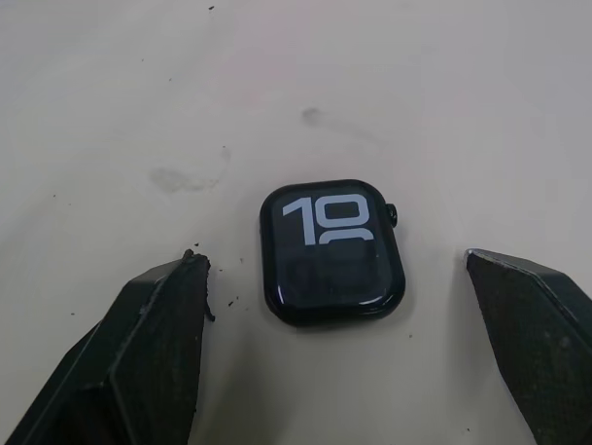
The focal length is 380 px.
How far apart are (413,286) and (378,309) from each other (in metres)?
0.02

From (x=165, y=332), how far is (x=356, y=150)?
0.10 m

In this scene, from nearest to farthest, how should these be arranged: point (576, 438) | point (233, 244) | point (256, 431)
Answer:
point (576, 438), point (256, 431), point (233, 244)

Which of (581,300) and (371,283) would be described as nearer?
(581,300)

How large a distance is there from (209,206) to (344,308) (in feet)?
0.19

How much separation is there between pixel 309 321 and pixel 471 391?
0.147 ft

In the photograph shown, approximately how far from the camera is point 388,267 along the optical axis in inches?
3.92

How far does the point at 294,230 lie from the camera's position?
10.7 cm

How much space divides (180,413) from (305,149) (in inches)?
3.81

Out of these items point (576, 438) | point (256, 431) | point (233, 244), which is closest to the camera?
point (576, 438)

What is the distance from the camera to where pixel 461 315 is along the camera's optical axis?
0.10 meters

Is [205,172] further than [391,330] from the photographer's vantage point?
Yes

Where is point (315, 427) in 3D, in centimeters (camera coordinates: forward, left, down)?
(9.1, -0.5, 5.0)

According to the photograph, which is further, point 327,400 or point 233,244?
point 233,244

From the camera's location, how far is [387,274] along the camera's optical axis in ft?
0.32

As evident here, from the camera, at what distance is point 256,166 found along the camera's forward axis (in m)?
0.14

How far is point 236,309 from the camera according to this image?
10.7 cm

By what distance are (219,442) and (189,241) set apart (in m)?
0.06

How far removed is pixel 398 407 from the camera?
0.09 m

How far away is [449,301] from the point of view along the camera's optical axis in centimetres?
10.7

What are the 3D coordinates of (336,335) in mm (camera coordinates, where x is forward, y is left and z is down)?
(103, -11, 31)

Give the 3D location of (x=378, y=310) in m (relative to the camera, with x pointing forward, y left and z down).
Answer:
(0.096, -0.021, 0.022)

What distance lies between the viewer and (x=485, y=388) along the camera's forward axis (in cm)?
9.5
